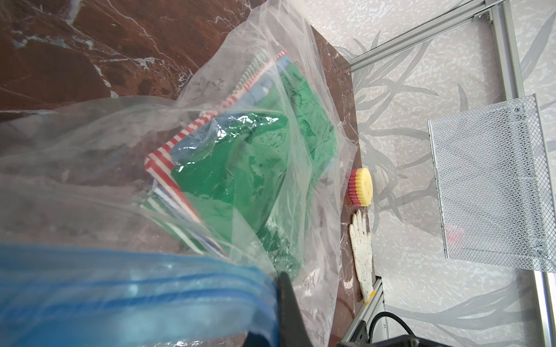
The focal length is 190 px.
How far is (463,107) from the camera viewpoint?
1.800 ft

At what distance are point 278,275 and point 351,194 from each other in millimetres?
511

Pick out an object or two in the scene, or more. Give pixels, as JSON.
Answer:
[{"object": "striped cloth", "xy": [168, 156]}, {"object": "green cloth", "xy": [241, 186]}]

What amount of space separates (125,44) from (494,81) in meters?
0.787

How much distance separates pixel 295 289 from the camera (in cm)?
32.5

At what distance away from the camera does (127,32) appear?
0.187 meters

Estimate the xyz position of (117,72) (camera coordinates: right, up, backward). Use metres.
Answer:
(-0.146, 0.086, -0.178)

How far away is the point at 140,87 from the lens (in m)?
0.191

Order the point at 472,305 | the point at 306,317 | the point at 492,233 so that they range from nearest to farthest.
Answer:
1. the point at 306,317
2. the point at 492,233
3. the point at 472,305

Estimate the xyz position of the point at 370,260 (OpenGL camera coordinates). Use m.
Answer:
(0.293, -0.258, -0.609)

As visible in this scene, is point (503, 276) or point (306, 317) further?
point (503, 276)

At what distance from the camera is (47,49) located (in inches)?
5.77

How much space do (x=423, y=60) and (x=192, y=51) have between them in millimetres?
690

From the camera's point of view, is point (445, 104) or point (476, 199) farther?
point (445, 104)

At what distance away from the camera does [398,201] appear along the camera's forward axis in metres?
0.653

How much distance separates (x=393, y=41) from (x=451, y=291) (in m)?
0.742

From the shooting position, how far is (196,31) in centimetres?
24.4

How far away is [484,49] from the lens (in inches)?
20.19
